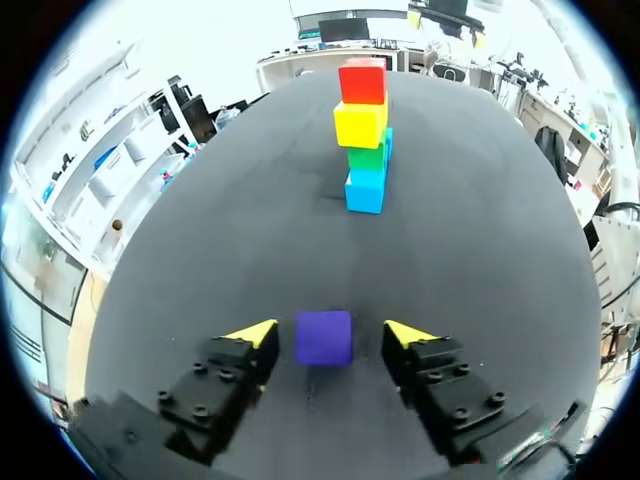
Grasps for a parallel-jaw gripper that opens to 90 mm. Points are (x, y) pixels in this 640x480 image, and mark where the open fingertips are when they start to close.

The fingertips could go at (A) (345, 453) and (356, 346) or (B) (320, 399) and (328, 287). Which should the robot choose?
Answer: B

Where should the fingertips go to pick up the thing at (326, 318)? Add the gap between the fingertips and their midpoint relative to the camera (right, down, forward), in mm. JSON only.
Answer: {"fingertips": [[289, 341], [370, 341]], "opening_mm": 52, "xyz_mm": [0, 62, 123]}

